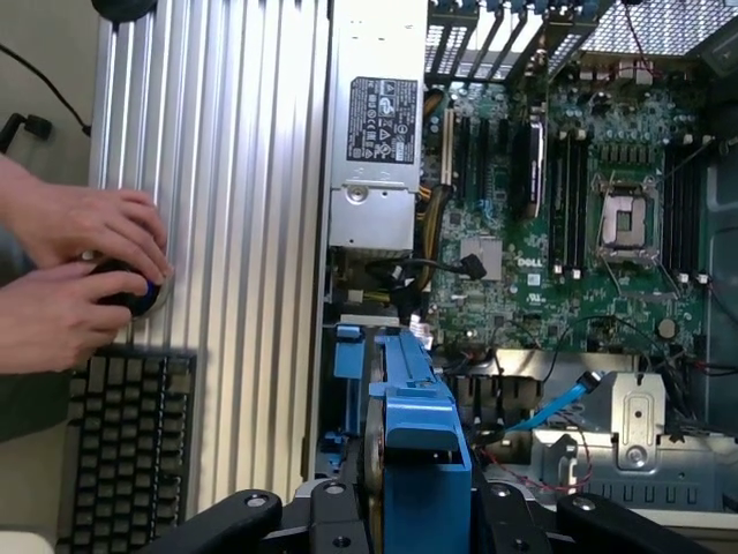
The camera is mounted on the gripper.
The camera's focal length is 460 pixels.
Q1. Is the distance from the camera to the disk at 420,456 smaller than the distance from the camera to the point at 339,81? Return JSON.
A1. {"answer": true}

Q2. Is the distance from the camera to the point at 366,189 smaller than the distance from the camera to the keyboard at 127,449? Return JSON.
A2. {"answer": true}

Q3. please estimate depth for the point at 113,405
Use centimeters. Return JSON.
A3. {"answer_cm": 46.8}

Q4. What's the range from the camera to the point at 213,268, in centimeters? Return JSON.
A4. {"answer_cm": 50.6}

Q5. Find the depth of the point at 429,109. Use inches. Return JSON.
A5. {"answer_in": 16.7}

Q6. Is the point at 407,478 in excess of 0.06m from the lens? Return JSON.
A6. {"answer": true}

